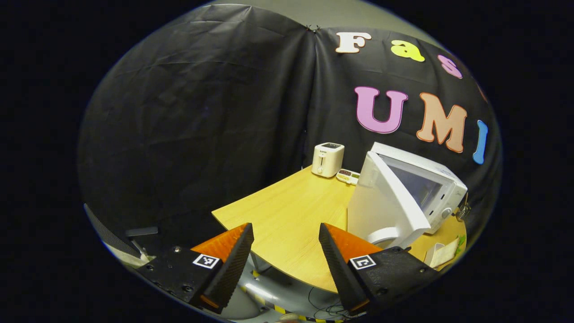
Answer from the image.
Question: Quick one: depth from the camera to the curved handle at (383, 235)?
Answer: 5.4 inches

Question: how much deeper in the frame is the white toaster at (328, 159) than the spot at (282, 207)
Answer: 8.3 inches

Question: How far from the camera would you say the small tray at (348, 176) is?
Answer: 27.5 inches

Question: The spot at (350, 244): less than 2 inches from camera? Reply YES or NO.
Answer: NO

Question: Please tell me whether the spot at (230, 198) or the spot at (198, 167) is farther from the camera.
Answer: the spot at (230, 198)

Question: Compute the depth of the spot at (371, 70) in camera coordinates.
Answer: 21.6 inches

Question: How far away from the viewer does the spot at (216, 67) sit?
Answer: 16.0 inches

